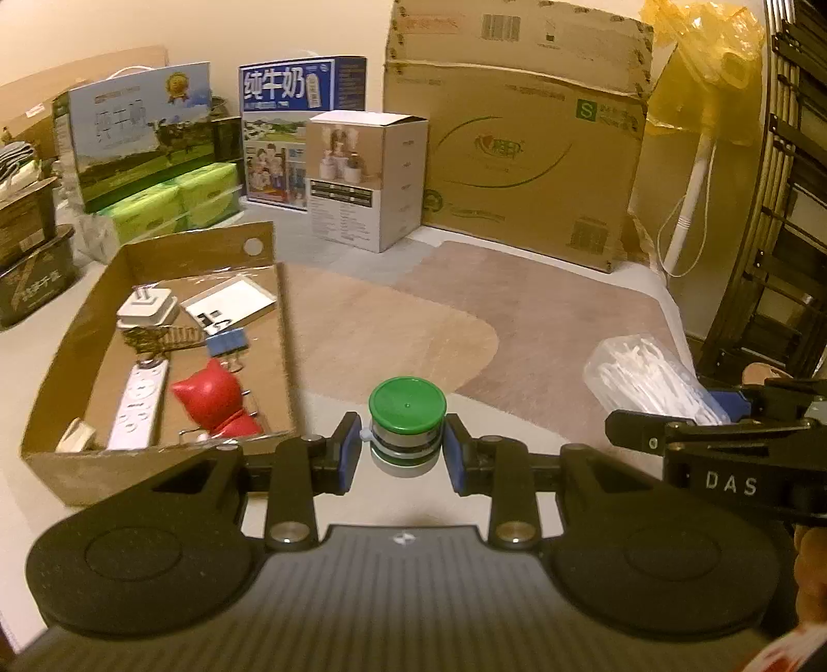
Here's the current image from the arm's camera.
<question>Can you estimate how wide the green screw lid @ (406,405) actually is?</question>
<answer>I'd say 0.029 meters.</answer>
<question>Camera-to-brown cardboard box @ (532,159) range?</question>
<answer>About 0.493 meters from the camera.</answer>
